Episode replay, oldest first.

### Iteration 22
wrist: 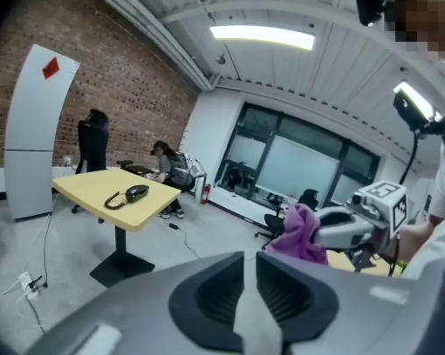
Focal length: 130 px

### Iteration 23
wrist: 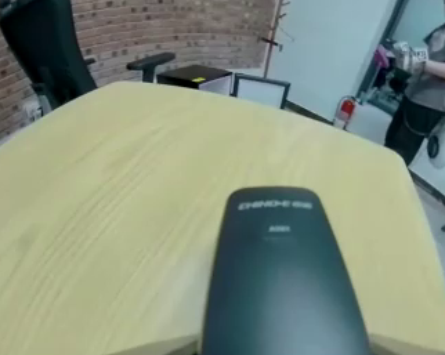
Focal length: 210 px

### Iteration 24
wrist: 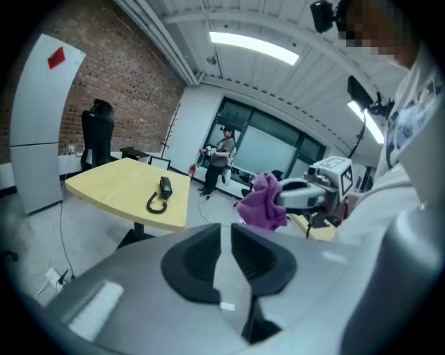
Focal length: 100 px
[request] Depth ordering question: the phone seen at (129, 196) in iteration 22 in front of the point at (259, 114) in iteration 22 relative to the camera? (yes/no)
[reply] yes
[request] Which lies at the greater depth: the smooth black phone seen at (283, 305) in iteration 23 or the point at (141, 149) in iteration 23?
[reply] the point at (141, 149) in iteration 23
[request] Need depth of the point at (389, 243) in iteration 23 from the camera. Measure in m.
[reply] 0.14 m
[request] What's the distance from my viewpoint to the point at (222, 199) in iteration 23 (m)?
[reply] 0.18 m
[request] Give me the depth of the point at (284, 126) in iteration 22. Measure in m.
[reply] 2.62 m
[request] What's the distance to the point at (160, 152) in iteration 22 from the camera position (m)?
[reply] 1.67 m
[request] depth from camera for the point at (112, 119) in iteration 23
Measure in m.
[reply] 0.31 m
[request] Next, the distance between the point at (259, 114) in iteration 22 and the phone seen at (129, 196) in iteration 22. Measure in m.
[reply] 3.02 m
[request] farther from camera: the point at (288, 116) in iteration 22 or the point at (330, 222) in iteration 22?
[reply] the point at (288, 116) in iteration 22
